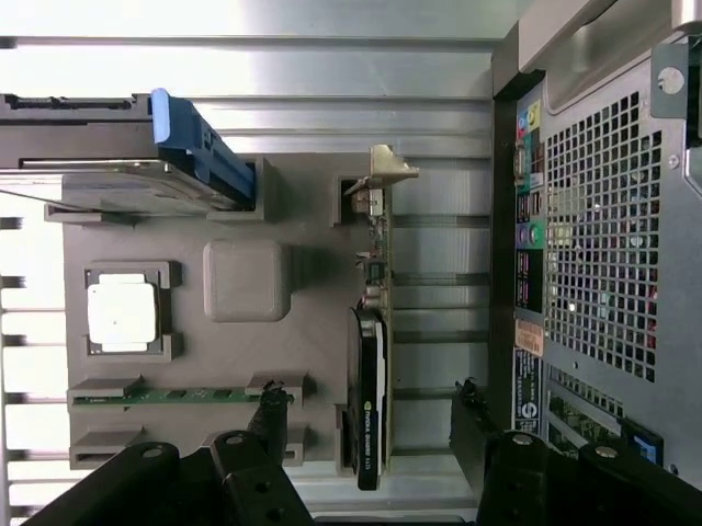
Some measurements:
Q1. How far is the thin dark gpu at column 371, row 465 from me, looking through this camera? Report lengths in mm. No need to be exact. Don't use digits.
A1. Two hundred twenty millimetres.

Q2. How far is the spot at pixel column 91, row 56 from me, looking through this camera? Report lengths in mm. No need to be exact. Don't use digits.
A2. Two hundred eighty-nine millimetres.

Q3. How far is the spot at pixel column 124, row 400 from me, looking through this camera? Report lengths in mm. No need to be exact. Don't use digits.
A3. Two hundred sixty-three millimetres.

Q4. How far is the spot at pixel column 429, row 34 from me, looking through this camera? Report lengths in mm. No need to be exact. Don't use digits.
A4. Two hundred ninety millimetres.

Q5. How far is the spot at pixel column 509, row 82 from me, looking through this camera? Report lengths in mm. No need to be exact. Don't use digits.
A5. Two hundred fifty-three millimetres.

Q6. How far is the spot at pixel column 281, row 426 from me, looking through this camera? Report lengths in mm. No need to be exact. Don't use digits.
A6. One hundred twenty-seven millimetres.

